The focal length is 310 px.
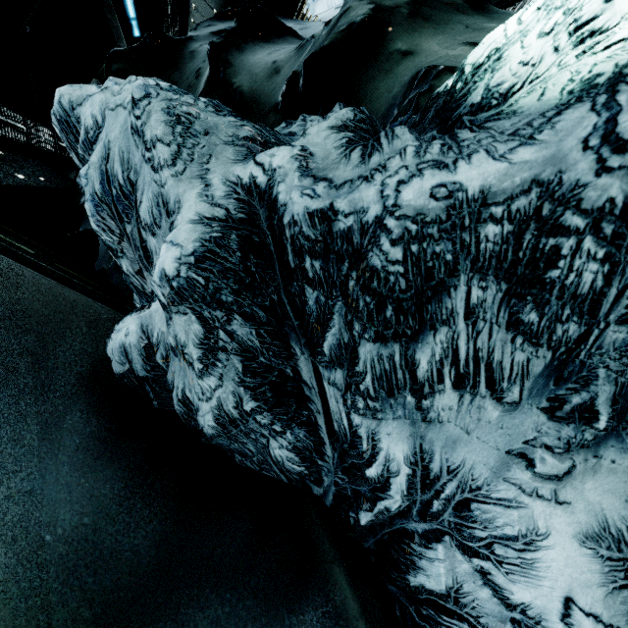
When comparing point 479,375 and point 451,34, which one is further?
point 451,34

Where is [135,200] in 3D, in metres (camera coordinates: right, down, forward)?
(-0.57, -0.36, 1.01)

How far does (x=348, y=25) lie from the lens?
6.29ft

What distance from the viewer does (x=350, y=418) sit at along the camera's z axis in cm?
107

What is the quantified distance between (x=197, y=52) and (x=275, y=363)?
4173 millimetres

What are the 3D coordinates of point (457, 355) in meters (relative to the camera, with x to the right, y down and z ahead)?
(0.36, 0.10, 0.78)

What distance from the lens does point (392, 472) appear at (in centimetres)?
103

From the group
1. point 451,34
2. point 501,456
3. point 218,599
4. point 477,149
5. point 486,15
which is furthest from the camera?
point 486,15

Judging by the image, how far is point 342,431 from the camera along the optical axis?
1.12 metres

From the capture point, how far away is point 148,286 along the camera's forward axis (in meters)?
1.21

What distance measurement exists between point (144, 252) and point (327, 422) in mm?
881

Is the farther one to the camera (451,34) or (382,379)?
(451,34)

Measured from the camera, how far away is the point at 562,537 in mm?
800

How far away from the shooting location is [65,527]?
0.67m

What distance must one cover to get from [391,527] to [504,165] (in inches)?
48.5

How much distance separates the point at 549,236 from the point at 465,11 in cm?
258

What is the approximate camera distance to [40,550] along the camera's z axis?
611mm

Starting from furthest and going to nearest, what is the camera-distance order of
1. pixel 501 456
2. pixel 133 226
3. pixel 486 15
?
pixel 486 15
pixel 133 226
pixel 501 456

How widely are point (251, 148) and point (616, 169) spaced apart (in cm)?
82

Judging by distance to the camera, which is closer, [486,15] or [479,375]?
[479,375]

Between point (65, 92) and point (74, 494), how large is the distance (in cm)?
134

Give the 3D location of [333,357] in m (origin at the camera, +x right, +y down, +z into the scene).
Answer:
(0.06, 0.13, 0.95)

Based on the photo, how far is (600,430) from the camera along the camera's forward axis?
27.2 inches
